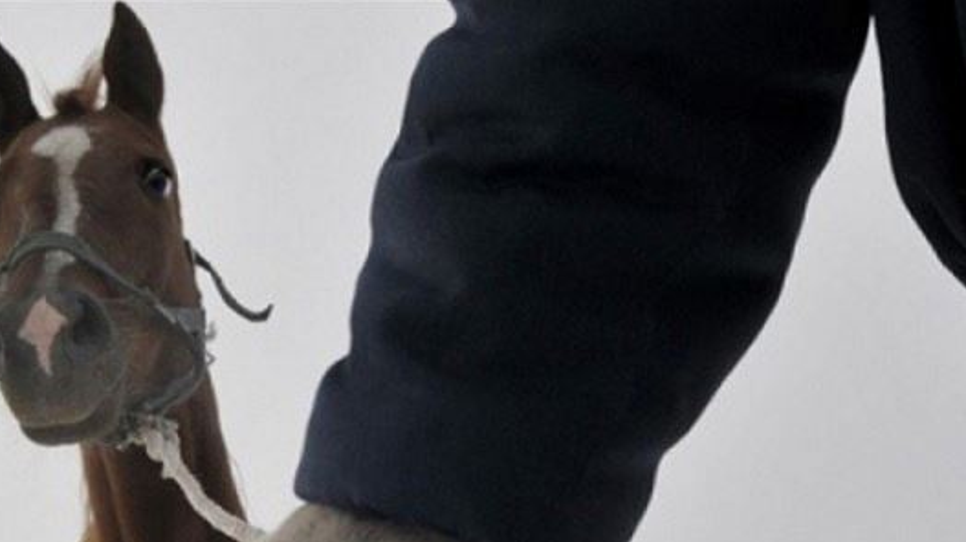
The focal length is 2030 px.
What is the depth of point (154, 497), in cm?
298.9
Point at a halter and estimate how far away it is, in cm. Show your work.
Location: (151, 301)
Endpoints: (26, 235), (209, 359)
Span in the image = sqrt((209 - 26)^2 + (359 - 235)^2) = 221 px
True span: about 32.0 cm
Depth = focal length * true span / span in the image = 2030 * 32.0 / 221 = 293.9 cm
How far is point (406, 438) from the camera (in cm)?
157.3
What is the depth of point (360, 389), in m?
1.602
